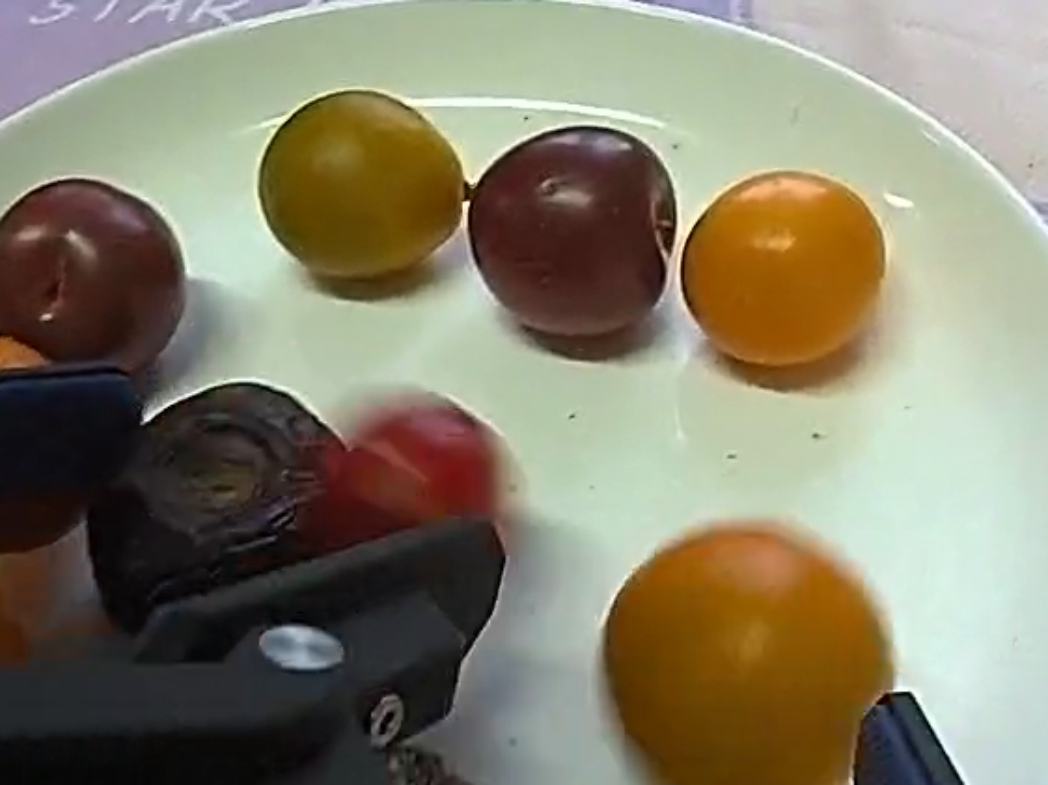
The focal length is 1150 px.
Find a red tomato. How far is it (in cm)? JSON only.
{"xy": [426, 461], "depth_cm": 15.2}
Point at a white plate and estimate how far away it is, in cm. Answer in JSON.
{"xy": [974, 461], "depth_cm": 18.5}
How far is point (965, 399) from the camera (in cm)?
19.2
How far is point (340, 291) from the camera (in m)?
0.234
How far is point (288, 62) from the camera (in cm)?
26.1
